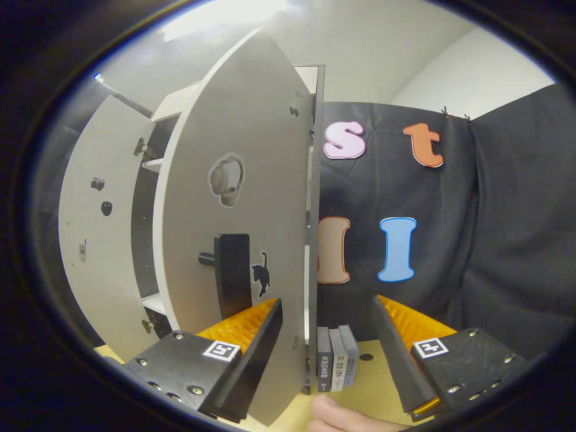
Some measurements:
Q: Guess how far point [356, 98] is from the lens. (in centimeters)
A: 168.2 centimeters or so.
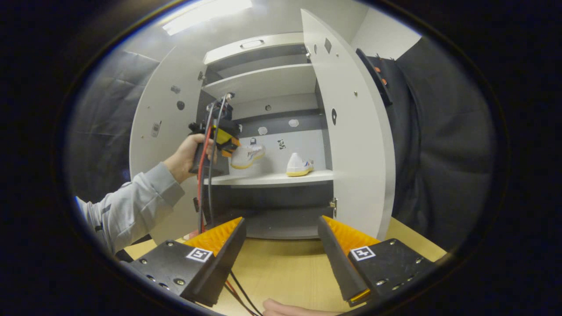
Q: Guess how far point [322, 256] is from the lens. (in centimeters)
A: 39.1 centimeters or so.
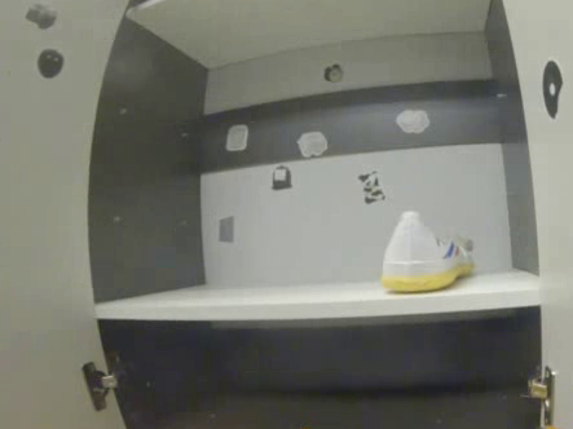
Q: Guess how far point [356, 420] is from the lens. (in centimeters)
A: 46.6 centimeters or so.
